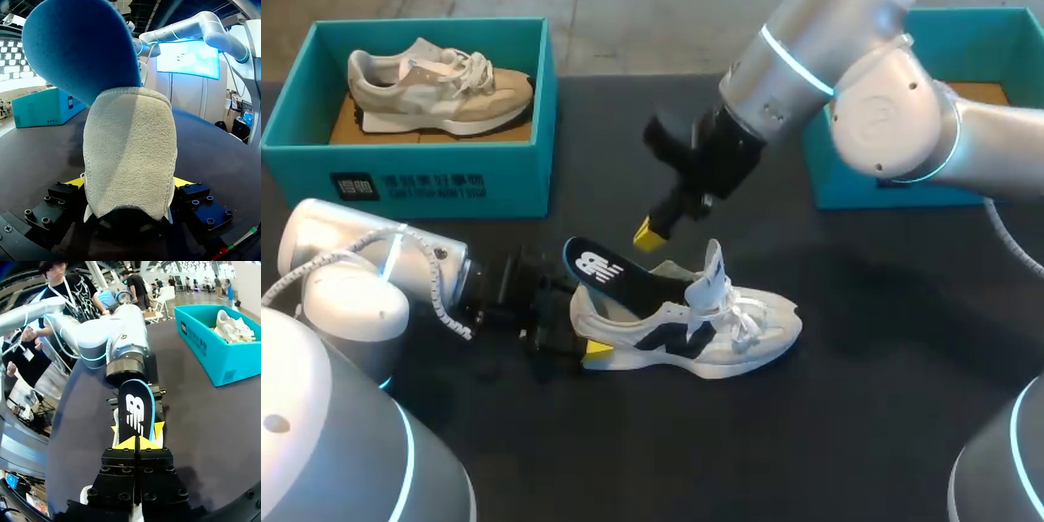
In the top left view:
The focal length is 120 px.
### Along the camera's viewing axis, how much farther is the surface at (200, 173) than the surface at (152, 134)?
approx. 94 millimeters

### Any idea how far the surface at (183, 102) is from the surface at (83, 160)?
approx. 2371 millimeters

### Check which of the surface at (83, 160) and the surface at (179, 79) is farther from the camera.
the surface at (179, 79)

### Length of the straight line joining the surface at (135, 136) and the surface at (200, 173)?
approx. 166 millimeters

